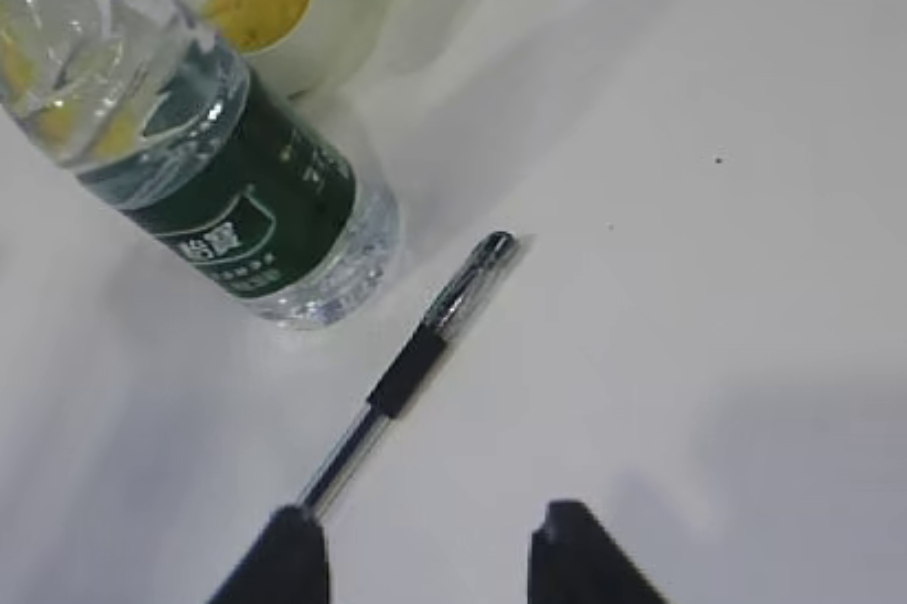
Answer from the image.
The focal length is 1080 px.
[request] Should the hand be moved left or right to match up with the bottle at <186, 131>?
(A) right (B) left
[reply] B
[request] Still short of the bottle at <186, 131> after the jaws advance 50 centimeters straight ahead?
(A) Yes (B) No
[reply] B
